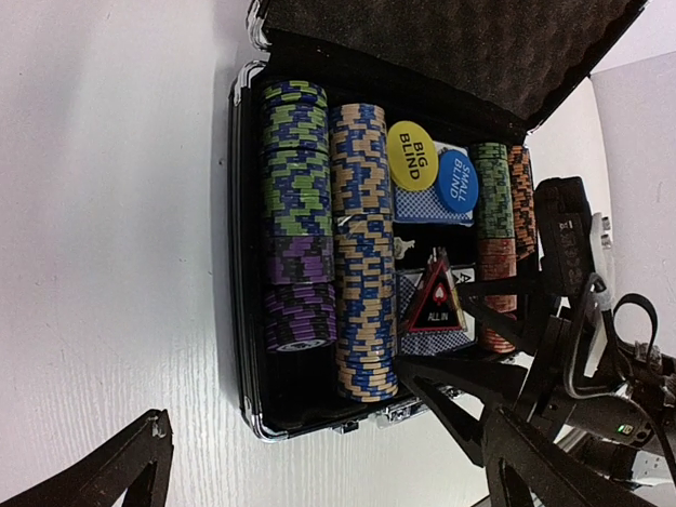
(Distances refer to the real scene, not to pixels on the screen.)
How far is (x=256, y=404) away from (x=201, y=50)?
21.1 centimetres

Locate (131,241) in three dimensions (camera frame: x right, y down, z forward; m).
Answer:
(-0.110, -0.006, 0.176)

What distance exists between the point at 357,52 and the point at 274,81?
6.6 cm

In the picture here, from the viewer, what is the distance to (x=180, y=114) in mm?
191

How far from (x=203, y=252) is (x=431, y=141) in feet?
0.569

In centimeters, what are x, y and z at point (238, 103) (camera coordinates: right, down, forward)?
(-5.3, -8.0, 18.0)

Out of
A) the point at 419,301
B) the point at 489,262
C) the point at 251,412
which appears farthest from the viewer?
the point at 489,262

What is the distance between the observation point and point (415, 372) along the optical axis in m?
0.197

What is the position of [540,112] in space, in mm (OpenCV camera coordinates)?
(205, -141, 316)

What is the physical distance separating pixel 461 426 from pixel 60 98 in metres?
0.290

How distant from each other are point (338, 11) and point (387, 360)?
0.206m

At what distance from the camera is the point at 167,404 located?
18.2cm

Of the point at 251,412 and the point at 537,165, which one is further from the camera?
the point at 537,165

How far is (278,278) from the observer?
0.592 feet

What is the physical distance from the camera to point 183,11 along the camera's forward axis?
7.43 inches

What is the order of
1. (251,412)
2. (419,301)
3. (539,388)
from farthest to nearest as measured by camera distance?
(419,301) > (251,412) > (539,388)

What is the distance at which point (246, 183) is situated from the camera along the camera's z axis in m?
0.181

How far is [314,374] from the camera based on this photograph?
213 millimetres

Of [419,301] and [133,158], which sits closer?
[133,158]

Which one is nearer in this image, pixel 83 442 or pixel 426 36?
pixel 83 442

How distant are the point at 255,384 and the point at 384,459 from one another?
15.6 cm

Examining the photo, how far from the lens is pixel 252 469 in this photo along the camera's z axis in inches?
8.14

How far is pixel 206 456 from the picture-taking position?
0.191m
